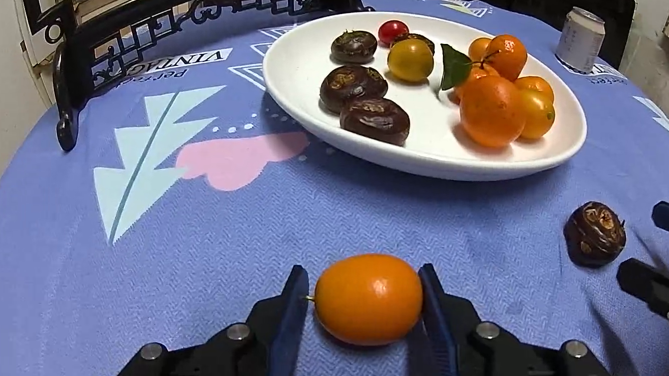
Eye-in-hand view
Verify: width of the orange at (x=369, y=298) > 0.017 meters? Yes
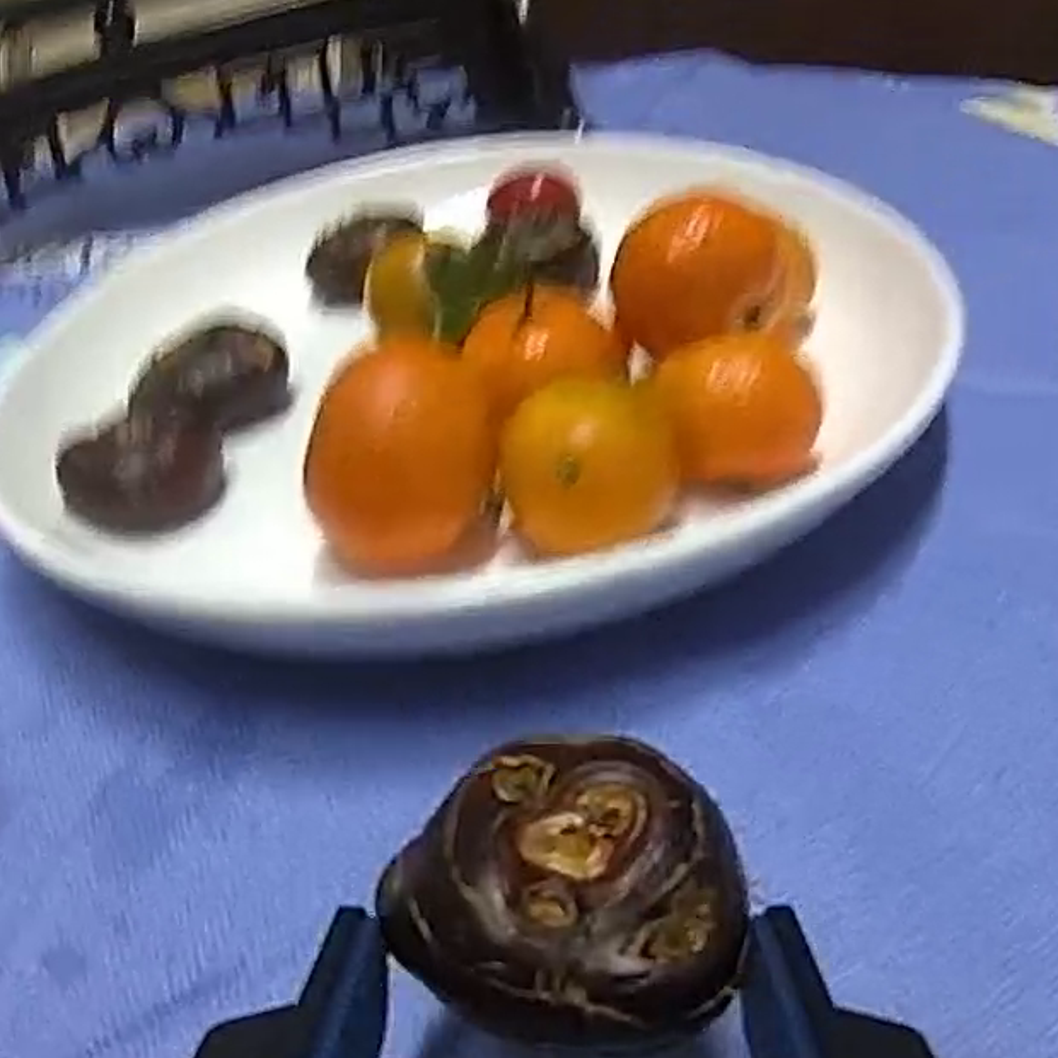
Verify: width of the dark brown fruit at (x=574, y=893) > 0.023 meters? Yes
